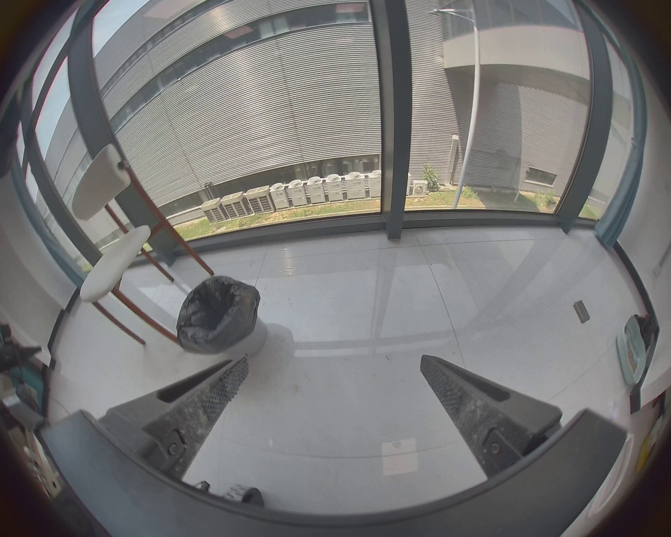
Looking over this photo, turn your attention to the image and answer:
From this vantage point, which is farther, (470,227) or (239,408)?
(470,227)

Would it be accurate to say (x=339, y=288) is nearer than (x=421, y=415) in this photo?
No

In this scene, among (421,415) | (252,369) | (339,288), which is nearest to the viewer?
(421,415)

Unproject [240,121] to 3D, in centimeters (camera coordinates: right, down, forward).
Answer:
(-39.6, -61.5, 58.4)

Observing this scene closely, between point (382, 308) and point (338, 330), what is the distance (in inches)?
6.84

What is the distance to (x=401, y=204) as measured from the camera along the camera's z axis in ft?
2.406

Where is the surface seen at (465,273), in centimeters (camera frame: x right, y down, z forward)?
(55.0, 1.9, 67.0)

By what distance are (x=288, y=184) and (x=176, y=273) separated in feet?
2.901

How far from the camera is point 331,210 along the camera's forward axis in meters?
0.903

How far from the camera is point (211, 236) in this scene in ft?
3.310

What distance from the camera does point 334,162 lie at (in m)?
0.745

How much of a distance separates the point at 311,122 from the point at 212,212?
72.3cm

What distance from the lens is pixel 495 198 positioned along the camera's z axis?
0.793 metres

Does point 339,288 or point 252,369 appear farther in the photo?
point 339,288

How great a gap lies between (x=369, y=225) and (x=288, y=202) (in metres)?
0.422

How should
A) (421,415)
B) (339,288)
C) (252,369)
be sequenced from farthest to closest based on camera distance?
(339,288) > (252,369) > (421,415)

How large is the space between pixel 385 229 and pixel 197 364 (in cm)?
102.8

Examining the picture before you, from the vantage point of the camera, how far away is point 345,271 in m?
0.766

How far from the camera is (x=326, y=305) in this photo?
2.195 feet

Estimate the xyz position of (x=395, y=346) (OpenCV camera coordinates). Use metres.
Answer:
(0.191, 0.247, 0.537)

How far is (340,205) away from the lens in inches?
34.77

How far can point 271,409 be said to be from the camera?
1.474 ft

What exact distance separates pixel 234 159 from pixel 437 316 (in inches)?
42.02
